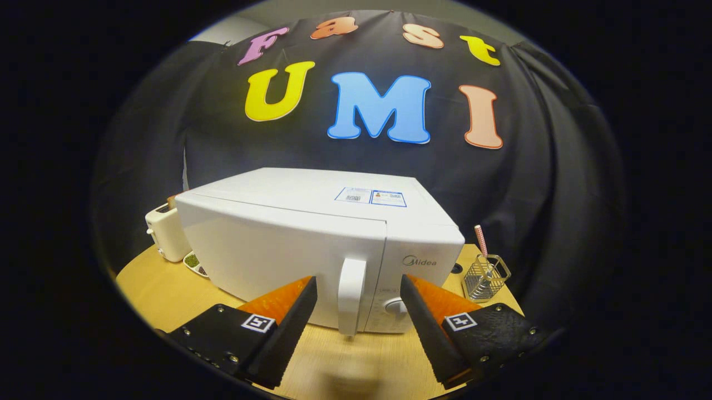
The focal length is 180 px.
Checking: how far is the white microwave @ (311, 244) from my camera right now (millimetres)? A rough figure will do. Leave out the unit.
153
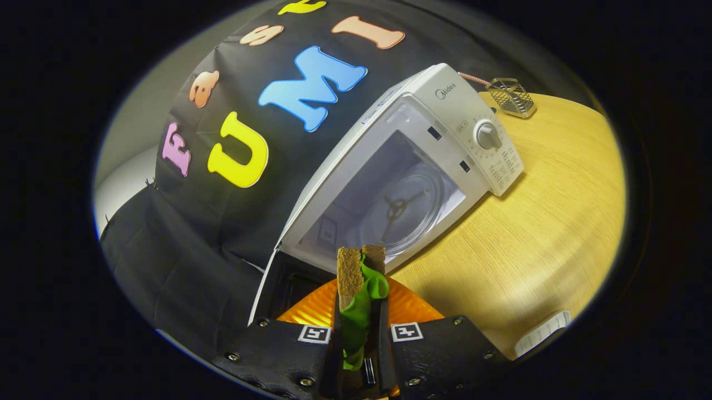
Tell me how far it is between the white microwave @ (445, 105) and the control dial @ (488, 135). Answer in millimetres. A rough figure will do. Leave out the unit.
78
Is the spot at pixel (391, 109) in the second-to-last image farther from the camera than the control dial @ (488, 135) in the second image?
yes
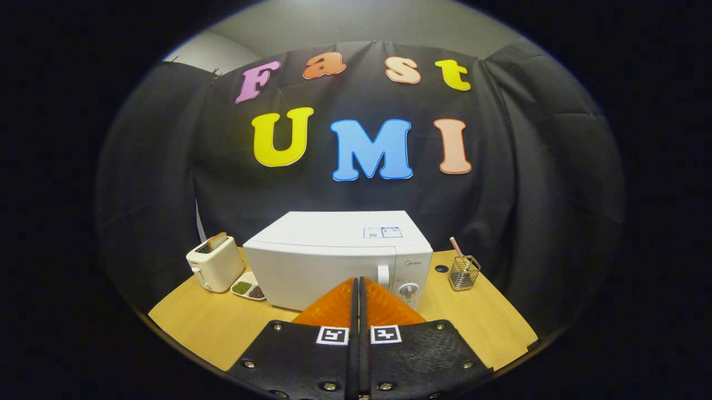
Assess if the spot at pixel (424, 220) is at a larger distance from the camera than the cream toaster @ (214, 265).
yes
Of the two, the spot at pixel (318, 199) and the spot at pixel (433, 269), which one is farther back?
spot at pixel (318, 199)
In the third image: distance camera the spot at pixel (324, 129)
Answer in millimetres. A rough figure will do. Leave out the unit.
710
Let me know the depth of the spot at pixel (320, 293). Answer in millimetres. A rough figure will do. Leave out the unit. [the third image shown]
335
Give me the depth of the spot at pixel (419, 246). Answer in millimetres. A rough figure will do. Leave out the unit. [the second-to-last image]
324
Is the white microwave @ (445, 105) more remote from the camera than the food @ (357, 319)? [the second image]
yes
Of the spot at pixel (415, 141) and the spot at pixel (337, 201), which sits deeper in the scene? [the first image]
spot at pixel (415, 141)
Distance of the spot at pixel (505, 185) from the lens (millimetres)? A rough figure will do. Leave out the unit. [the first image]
497
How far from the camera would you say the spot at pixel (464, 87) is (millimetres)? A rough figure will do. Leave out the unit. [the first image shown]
430
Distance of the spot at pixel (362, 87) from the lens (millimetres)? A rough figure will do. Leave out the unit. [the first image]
486
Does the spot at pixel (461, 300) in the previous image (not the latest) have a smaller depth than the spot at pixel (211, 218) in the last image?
yes
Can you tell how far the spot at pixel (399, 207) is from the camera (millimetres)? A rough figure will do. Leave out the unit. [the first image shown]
193
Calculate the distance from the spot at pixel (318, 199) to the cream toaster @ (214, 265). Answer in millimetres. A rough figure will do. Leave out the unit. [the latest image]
520
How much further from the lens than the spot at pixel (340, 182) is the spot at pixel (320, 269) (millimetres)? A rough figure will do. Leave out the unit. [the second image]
68
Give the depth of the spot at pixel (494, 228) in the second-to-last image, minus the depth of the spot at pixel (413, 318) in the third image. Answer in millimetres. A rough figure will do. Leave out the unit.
149
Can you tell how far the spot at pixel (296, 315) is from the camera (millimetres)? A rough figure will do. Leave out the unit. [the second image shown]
78
